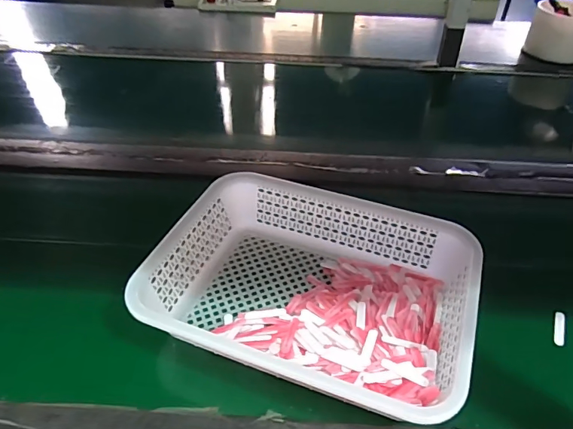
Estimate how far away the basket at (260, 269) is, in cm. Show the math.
Endpoints: (134, 271), (469, 392)
Real span ≈ 42.8 cm
Apparent span = sqrt((469 - 134)^2 + (392 - 271)^2) = 356 px
Focal length ≈ 430 px
Distance = focal length * real span / apparent span = 430 * 42.8 / 356 = 51.7 cm
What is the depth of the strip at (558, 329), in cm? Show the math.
Endpoints: (560, 311), (558, 346)
Real span ≈ 4.3 cm
Apparent span = sqrt((560 - 558)^2 + (346 - 311)^2) = 35 px
Distance = focal length * real span / apparent span = 430 * 4.3 / 35 = 52.8 cm
